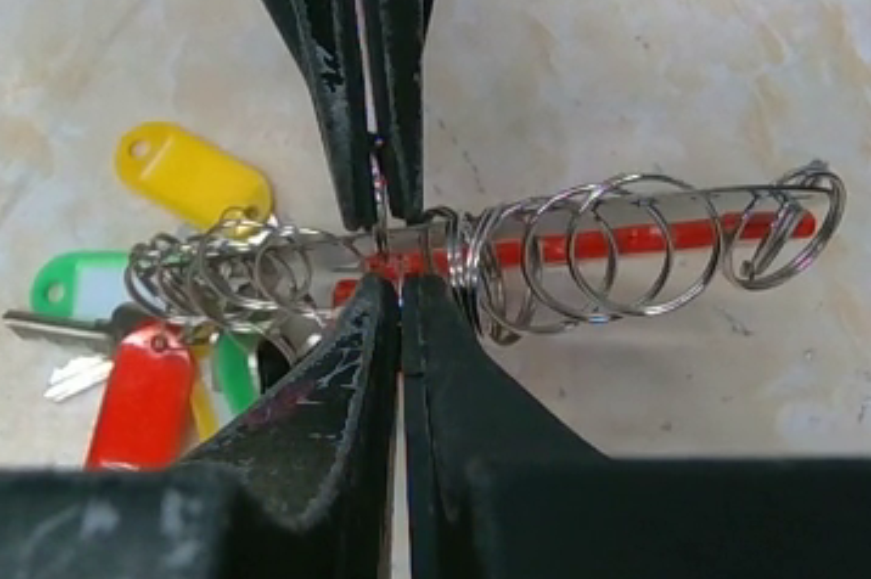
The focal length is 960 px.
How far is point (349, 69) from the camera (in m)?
0.148
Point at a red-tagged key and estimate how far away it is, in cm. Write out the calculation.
Position in the image: (144, 414)
Edges: (106, 390), (189, 412)
Size in the image = √((189 - 106)² + (412 - 390)²) = 86 px
Real size ≈ 2.1 cm
Depth = focal length · real size / size in the image = 960 · 2.1 / 86 = 23.4 cm
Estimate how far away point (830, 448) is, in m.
0.244
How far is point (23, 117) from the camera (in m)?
0.273
